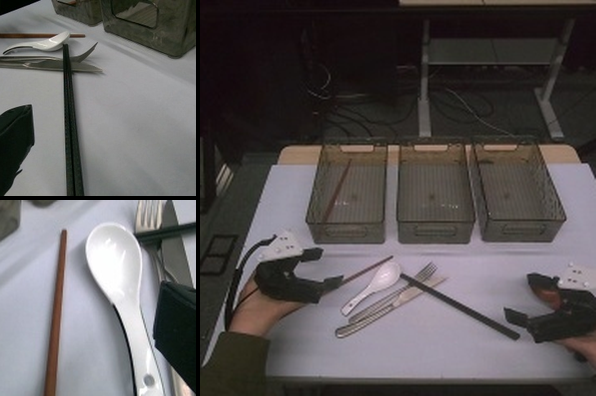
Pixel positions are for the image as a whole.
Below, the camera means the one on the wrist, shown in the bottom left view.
**From the camera's viewpoint, is the brown chopstick near <55, 312> closer in than the fork near <148, 210>? (Y/N)**
Y

**Pixel <190, 258> nearer to the lens than pixel <161, 311>? (Y/N)**
N

**For my depth test, please say which of pixel <165, 340> and pixel <128, 305> is the farther object.**
pixel <128, 305>

**Give me the range from the camera to pixel <4, 224>.**
196 mm

**I want to know how far the fork near <148, 210> is from the brown chopstick near <55, 312>.**
143 mm

**In this picture, how far from the camera is pixel <127, 219>?**
258 mm

